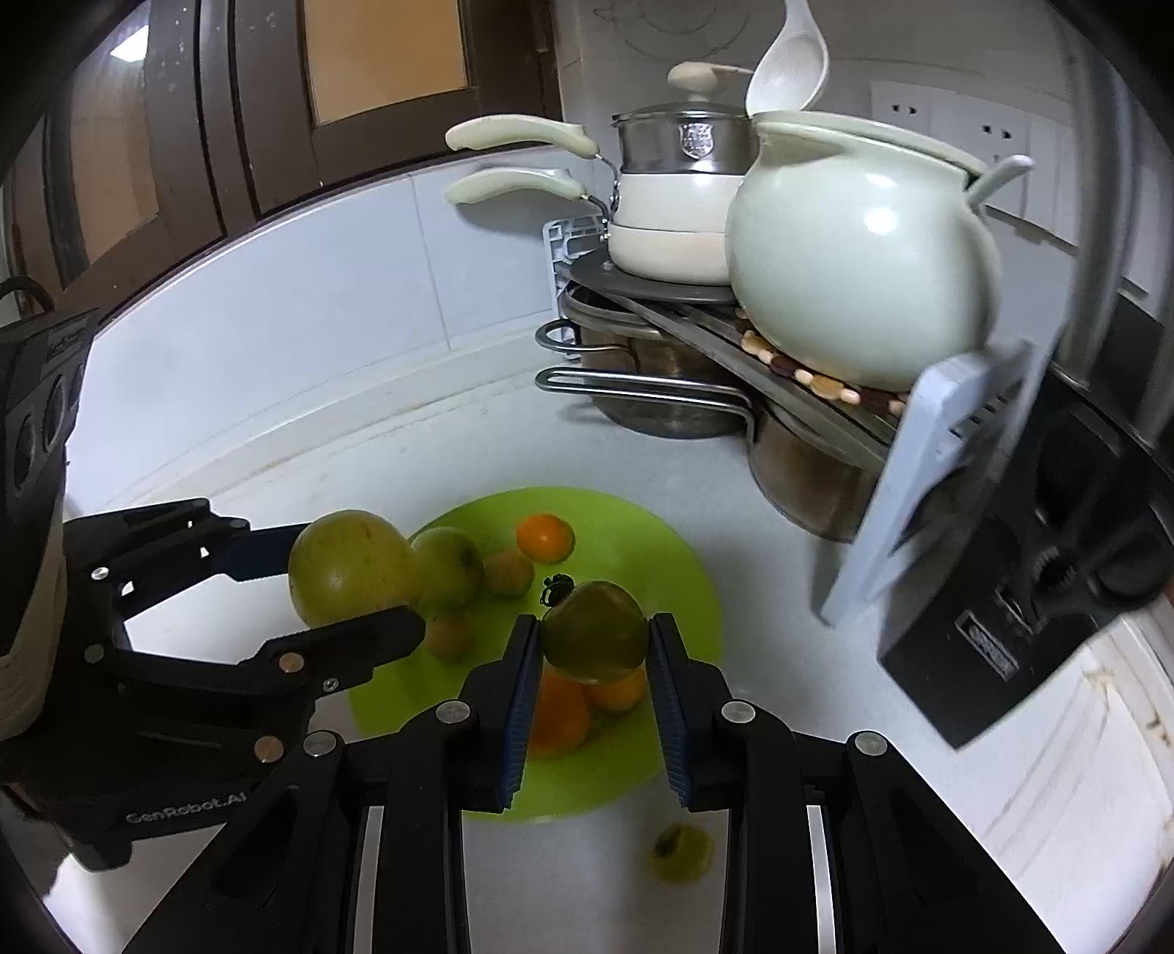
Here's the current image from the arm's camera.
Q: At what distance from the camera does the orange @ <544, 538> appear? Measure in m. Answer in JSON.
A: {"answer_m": 0.277}
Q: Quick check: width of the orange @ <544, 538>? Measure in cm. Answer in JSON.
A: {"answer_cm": 3.7}
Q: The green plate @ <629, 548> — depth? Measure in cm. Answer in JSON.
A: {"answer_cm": 28.5}
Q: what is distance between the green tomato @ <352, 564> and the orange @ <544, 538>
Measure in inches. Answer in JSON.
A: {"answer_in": 6.3}
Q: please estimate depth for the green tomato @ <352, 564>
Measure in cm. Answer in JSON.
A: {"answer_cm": 12.2}
